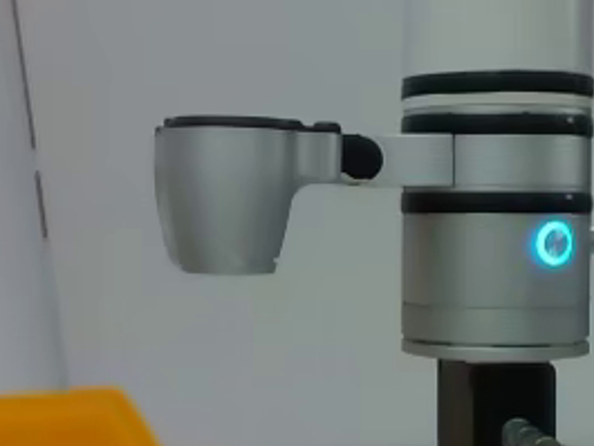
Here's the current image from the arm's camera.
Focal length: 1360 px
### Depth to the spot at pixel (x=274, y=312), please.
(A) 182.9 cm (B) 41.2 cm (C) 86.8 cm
(C) 86.8 cm

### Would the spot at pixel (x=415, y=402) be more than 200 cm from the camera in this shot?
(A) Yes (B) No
(B) No

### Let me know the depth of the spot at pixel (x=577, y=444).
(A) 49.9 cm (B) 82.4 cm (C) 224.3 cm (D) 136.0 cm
(B) 82.4 cm

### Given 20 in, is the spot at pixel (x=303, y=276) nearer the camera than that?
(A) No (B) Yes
(A) No

